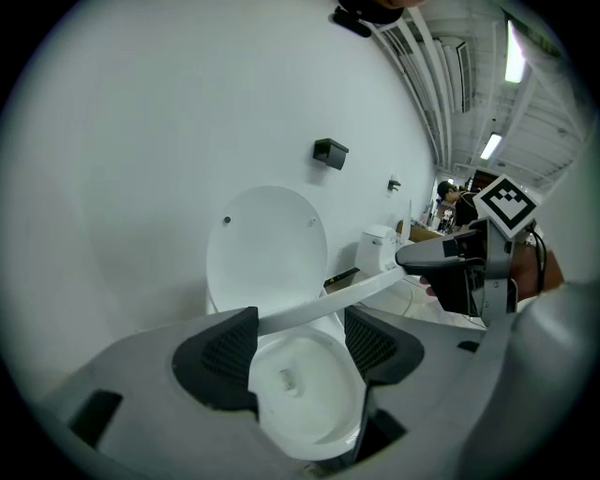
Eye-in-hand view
Please give distance of the seat at (310,307) from point (251,189).
A: 32.4 centimeters
B: 57.5 centimeters
Answer: A
Estimate the distance between the camera and point (277,188).
A: 36.7 centimeters
B: 20.0 centimeters
C: 10.8 centimeters
Answer: A
Point (399,239) to point (337,279), how far?
A: 874.8 centimeters
B: 419.6 centimeters
C: 96.5 centimeters
D: 201.3 centimeters
Answer: C
I wonder if point (293,186) is further away from the camera than the seat at (310,307).
A: No
B: Yes
Answer: B
Distance from point (293,186) to point (277,188)?
A: 22.2 centimeters
B: 36.8 centimeters
C: 13.4 centimeters
Answer: B
ok so point (251,189) and point (337,279), which one is further away from the camera in this shot
A: point (337,279)
B: point (251,189)
Answer: A
